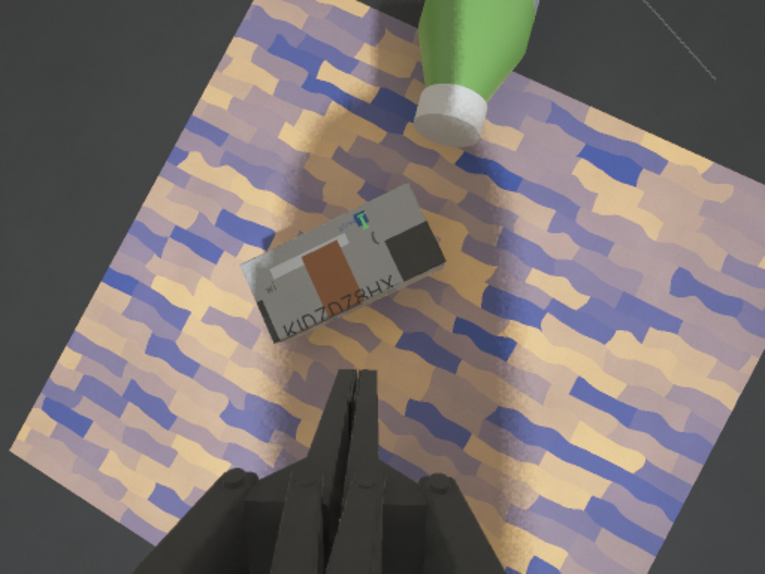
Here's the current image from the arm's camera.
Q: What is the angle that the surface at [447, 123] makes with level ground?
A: 89°
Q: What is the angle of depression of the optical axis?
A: 84°
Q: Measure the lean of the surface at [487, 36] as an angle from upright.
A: 60°
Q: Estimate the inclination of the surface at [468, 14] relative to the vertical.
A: 66°
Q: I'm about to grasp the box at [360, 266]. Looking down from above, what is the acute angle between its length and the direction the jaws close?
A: 26°
